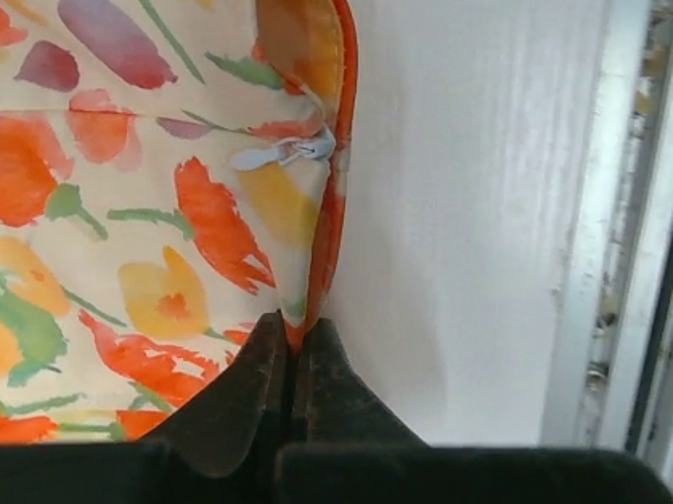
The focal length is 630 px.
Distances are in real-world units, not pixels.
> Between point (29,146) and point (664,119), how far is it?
17.4 centimetres.
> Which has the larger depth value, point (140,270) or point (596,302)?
Point (596,302).
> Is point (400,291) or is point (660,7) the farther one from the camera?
Point (400,291).
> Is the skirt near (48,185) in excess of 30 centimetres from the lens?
No.
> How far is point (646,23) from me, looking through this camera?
16.6 centimetres.
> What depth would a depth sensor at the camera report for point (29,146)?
16.6 centimetres.
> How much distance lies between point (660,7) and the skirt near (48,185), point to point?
16.9 centimetres.
